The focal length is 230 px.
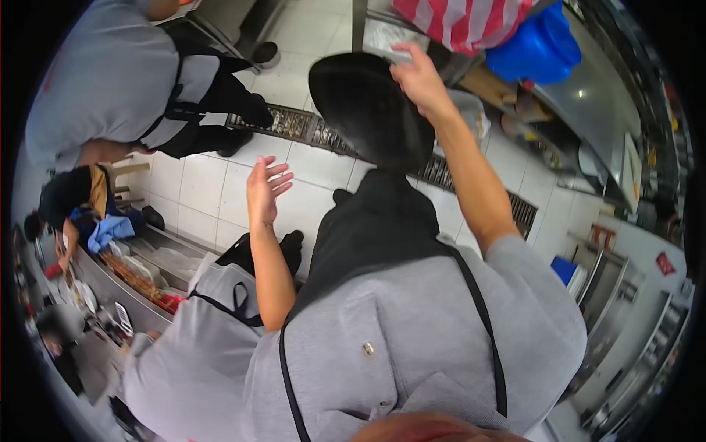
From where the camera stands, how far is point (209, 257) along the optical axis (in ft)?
3.227

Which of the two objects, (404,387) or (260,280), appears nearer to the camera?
(404,387)

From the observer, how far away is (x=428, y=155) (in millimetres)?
487

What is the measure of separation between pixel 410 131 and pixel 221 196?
1329 mm

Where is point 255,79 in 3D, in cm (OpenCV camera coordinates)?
(-65.0, -94.5, 111.2)

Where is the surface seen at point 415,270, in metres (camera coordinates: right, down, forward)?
(0.062, 0.046, 0.230)

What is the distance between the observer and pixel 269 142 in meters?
1.252

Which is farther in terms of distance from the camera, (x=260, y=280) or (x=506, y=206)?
(x=260, y=280)

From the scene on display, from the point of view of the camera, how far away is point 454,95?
2.457 ft

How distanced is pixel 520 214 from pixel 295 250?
1646mm

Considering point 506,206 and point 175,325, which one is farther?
point 175,325

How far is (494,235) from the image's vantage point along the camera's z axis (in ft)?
1.008

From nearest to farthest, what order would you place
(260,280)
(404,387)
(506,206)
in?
(404,387), (506,206), (260,280)

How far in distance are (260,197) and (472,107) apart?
885mm

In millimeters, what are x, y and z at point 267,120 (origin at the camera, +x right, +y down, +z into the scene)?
(-563, -662, 1218)

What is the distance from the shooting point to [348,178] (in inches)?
52.25

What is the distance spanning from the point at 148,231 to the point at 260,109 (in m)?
1.330

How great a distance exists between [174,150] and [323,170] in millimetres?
905

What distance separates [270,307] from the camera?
1.279 feet

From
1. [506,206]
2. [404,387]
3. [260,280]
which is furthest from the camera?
[260,280]

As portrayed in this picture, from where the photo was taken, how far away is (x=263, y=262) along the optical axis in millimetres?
390

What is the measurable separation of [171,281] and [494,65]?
63.35 inches

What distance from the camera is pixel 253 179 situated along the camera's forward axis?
38.5 centimetres
